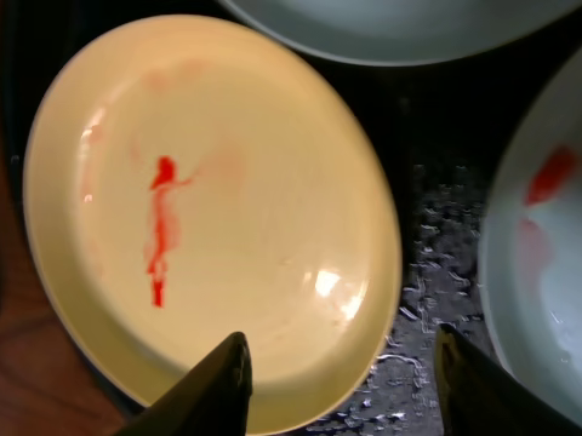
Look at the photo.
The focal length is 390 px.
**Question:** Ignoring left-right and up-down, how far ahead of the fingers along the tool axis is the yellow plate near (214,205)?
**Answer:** 0.09 m

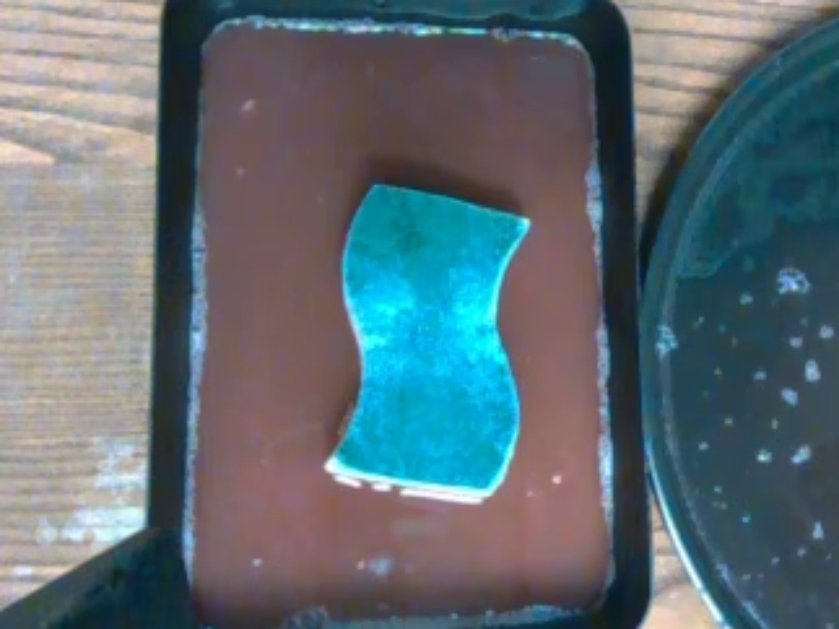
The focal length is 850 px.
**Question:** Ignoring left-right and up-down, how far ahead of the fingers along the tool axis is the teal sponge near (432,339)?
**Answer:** 0.22 m

